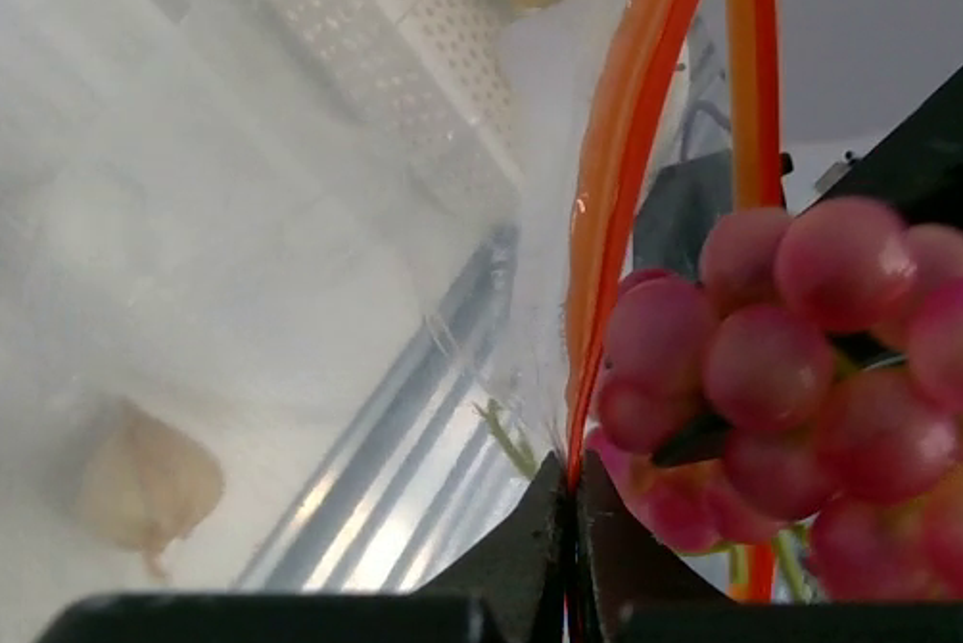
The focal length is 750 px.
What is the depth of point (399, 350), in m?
0.412
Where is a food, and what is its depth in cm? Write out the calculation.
Location: (152, 482)
Opposite edges: (111, 540), (185, 435)
Size in pixels = sqrt((185 - 111)**2 + (540 - 435)**2) = 128 px
Physical size ~ 4.9 cm
Depth = focal length * physical size / size in pixels = 750 * 4.9 / 128 = 28.7 cm
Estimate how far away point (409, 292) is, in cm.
41.6
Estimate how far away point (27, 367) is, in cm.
27.6
